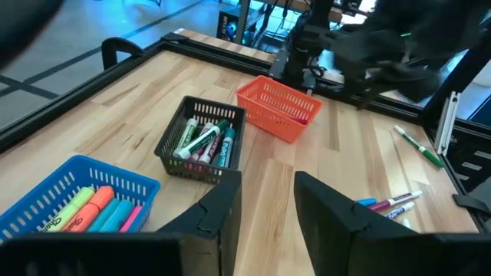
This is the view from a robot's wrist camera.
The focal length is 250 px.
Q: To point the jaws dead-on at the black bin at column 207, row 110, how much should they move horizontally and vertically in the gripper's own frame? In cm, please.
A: Shift 8.3 cm left and 4.7 cm down.
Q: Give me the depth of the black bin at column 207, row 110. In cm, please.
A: Around 44.8 cm.
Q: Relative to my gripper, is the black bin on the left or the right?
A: Left, as far as I can tell.
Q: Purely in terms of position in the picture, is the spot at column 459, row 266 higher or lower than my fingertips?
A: The spot at column 459, row 266 is lower in the picture.
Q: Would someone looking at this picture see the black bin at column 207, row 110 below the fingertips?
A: No.
